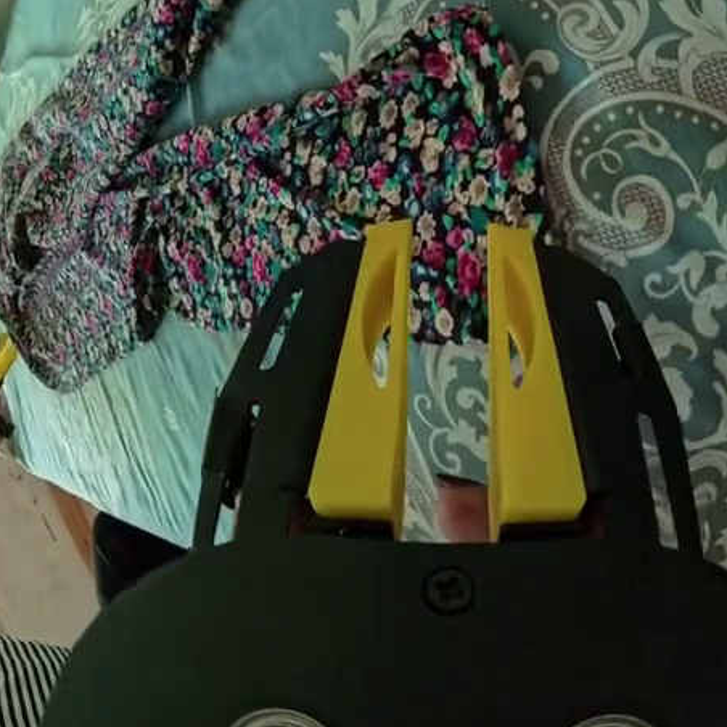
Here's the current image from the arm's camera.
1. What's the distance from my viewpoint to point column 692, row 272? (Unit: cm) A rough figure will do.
19 centimeters
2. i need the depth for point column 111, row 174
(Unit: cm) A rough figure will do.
47 centimeters
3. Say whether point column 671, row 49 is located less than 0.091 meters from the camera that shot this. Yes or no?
no
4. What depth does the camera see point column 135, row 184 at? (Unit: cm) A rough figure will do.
46 centimeters
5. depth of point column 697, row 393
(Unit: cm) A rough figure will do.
21 centimeters
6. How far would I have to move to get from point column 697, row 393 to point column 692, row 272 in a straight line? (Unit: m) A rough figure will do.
0.07 meters
